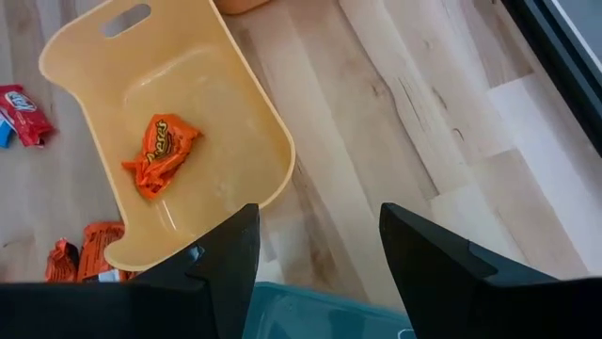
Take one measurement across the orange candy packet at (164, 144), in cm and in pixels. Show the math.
True span ~ 6.8 cm
Edge pixels: (136, 185), (182, 119)
Apparent span = sqrt((182 - 136)**2 + (185 - 119)**2) = 80 px
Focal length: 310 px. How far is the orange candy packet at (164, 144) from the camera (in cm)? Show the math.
Depth = focal length * true span / apparent span = 310 * 6.8 / 80 = 26.4 cm
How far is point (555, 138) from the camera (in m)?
0.248
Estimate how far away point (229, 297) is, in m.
0.071
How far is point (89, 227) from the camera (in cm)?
27.9
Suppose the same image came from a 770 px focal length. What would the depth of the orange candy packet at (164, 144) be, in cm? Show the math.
Depth = focal length * true span / apparent span = 770 * 6.8 / 80 = 65.5 cm
